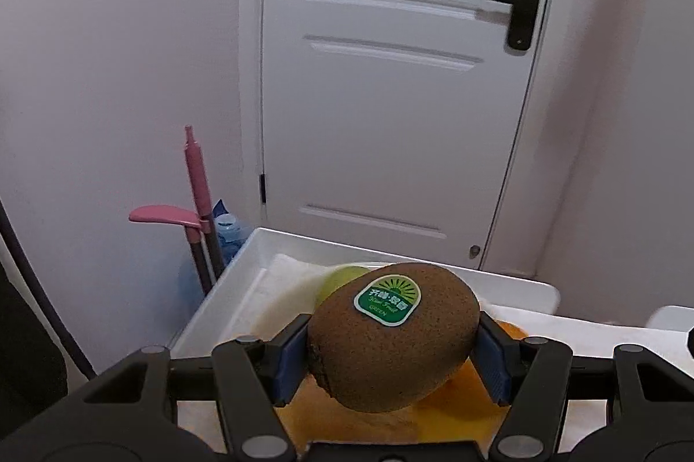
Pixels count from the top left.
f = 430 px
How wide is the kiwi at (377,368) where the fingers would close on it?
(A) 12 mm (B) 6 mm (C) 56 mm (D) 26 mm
C
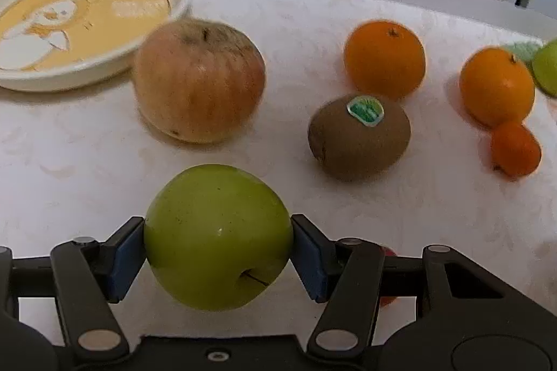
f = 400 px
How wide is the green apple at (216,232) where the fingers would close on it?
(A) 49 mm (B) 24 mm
A
